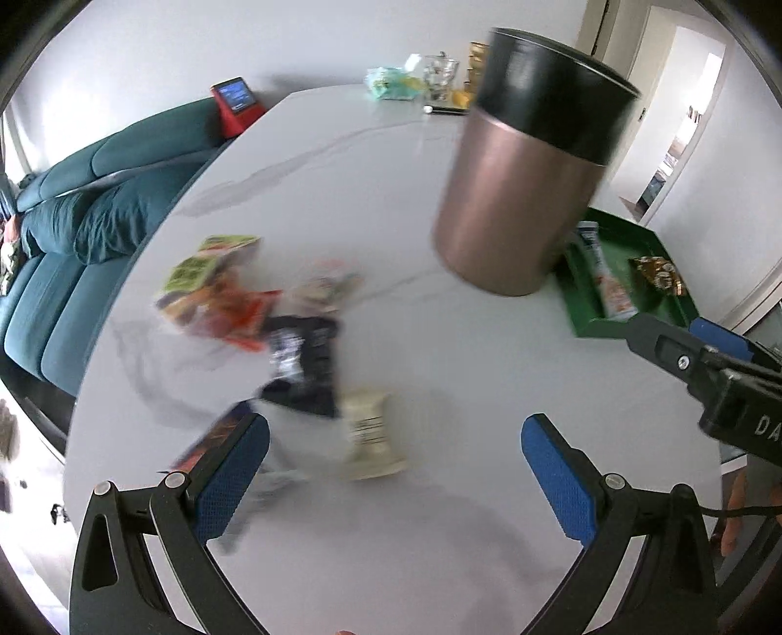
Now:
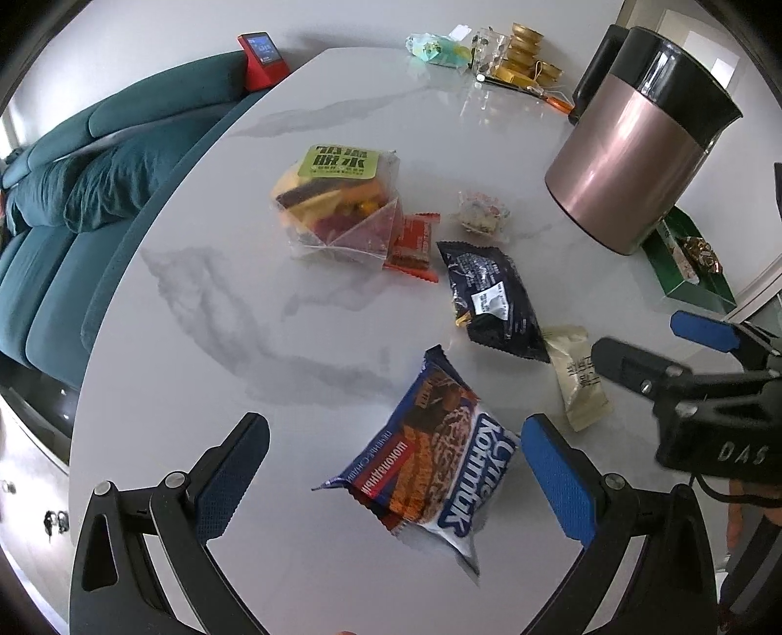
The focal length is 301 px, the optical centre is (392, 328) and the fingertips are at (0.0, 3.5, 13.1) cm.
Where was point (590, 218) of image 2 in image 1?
[464, 264]
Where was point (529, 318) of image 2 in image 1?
[318, 382]
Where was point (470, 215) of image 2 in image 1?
[305, 288]
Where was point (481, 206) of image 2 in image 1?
[318, 279]
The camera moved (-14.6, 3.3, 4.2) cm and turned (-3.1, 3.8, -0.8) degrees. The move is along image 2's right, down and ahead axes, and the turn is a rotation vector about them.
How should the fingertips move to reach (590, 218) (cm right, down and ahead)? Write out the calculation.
Match in image 1: (464, 264)
Lens distortion: too large to triangulate
Depth by eye ≈ 23.7 cm
Right of the camera ≈ 19.6 cm
Down from the camera ≈ -11.0 cm
Offset = (right, down, depth) - fingertips = (19.6, -11.0, 23.7) - (0.0, 3.5, 13.1) = (19.6, -14.5, 10.6) cm
Between the fingers? no
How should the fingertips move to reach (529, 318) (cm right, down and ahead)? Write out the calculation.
Match in image 1: (318, 382)
Lens distortion: small
Corrected for the turn = (318, 382) rotated by (3.1, -3.8, 0.8) degrees = (296, 365)
Disparity in x = 296 - 529 = -233 px
Pixels from centre = 296 - 392 = -96 px
Depth = (focal length * move right - pixels from centre * move ahead) / disparity = (301 * (-14.6) - (-96) * 4.2) / (-233) = (-4394.6 - (-403.2)) / (-233) = -3991.4 / (-233) = 17.1 cm
Right of the camera ≈ 8.4 cm
Down from the camera ≈ -0.7 cm
Offset = (right, down, depth) - fingertips = (8.4, -0.7, 17.1) - (0.0, 3.5, 13.1) = (8.4, -4.2, 4.0) cm
Between the fingers? no
